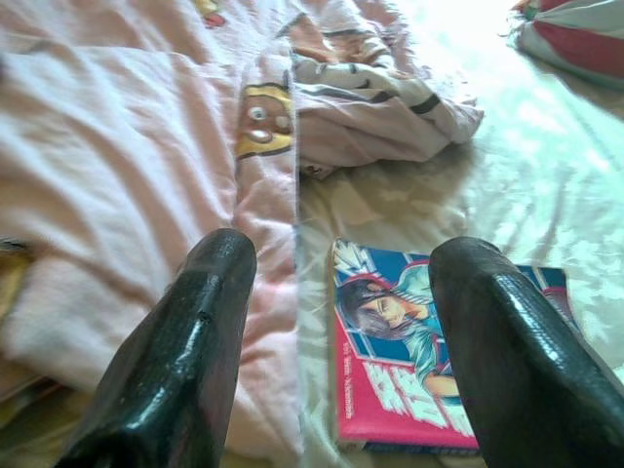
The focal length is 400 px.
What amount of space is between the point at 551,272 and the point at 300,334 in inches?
9.43

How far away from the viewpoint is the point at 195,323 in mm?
63

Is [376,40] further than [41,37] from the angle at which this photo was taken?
Yes

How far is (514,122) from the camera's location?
598 millimetres

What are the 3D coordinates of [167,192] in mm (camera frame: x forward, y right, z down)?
(251, -93, -27)

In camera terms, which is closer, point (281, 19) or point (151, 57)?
point (151, 57)

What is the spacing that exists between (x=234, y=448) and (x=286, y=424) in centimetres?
3.1

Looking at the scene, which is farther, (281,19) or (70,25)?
(281,19)

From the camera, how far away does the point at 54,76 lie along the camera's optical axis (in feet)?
0.870

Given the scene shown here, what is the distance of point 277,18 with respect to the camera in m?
0.591

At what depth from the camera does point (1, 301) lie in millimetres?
175

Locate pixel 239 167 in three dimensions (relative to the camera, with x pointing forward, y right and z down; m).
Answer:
(0.302, -0.056, -0.052)

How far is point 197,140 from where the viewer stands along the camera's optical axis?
300 mm

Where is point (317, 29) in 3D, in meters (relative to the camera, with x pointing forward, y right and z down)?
(0.572, 0.007, -0.301)

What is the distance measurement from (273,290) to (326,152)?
0.162 meters

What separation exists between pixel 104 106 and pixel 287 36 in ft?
1.185

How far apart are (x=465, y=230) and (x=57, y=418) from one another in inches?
14.22

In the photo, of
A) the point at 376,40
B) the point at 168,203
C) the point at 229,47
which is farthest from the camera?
the point at 376,40

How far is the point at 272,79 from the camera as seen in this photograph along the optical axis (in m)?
0.342

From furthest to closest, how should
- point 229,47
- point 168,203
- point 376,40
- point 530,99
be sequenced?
point 530,99 → point 376,40 → point 229,47 → point 168,203

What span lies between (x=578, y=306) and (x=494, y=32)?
0.731 m

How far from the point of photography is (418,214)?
398 mm

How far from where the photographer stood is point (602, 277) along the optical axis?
0.411 m
